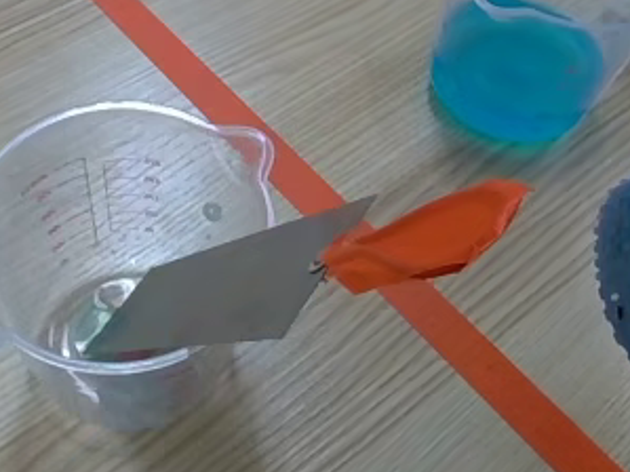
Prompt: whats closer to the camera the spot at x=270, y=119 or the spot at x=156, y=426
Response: The spot at x=156, y=426

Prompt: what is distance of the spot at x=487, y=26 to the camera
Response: Approximately 334 millimetres

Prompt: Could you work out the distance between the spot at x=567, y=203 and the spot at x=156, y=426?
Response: Approximately 203 millimetres

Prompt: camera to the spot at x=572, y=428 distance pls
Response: Approximately 322 millimetres

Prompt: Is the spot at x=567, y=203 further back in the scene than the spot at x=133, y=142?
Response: Yep

